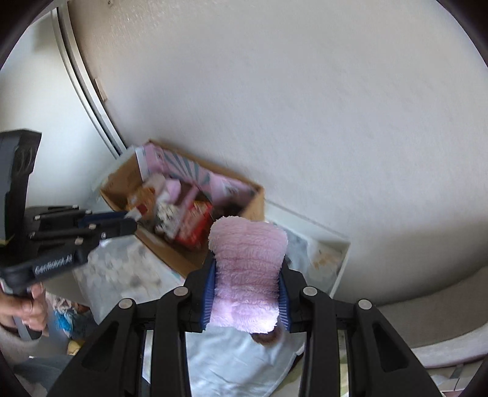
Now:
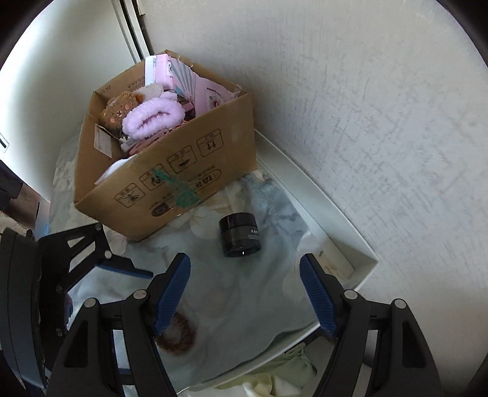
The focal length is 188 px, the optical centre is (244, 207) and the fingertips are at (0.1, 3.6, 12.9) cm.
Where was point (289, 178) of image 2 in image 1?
[282, 218]
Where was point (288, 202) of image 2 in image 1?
[291, 232]
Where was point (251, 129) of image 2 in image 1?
[263, 205]
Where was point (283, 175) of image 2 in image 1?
[278, 218]
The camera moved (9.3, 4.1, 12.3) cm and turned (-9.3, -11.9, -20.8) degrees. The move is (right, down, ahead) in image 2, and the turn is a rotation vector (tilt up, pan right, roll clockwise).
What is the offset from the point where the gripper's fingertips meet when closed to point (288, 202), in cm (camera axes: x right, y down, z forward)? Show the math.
Same point in image 1: (291, 232)
Lens distortion: small
Corrected for the turn = (291, 232) rotated by (9.3, 11.9, 20.8) degrees = (326, 226)
Parallax in x = 326 − 288 = 38 px
Pixels from centre = 326 − 244 = 82 px
Depth = (focal length × move right − pixels from centre × move ahead) / parallax = (188 × 9.3 − 82 × 12.3) / 38 = (1748.4 − 1008.6) / 38 = 739.8 / 38 = 19.5 cm
Right of the camera = (x − centre x) × depth / focal length = (288 − 244) × 19.5 / 188 = 4.6 cm
Down from the camera = (y − centre y) × depth / focal length = (202 − 207) × 19.5 / 188 = -0.5 cm
Offset = (right, down, depth) − fingertips = (4.6, -0.5, 19.5) − (0.1, 3.6, 12.9) = (4.5, -4.1, 6.6) cm
Between the fingers? no
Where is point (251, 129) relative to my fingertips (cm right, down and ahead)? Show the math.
Same point in image 1: (263, 205)
Lens distortion: small
Corrected for the turn = (263, 205) rotated by (9.3, 11.9, 20.8) degrees = (309, 189)
Parallax in y = 189 − 129 = 60 px
Pixels from centre = 189 − 207 = -18 px
Depth = (focal length × move down − pixels from centre × move ahead) / parallax = (188 × 4.1 − (-18) × 12.3) / 60 = (770.8 − (-221.4)) / 60 = 992.2 / 60 = 16.5 cm
Right of the camera ≈ 0.6 cm
Down from the camera ≈ -7.2 cm
Offset = (right, down, depth) − fingertips = (0.6, -7.2, 16.5) − (0.1, 3.6, 12.9) = (0.5, -10.8, 3.6) cm
Between the fingers? no
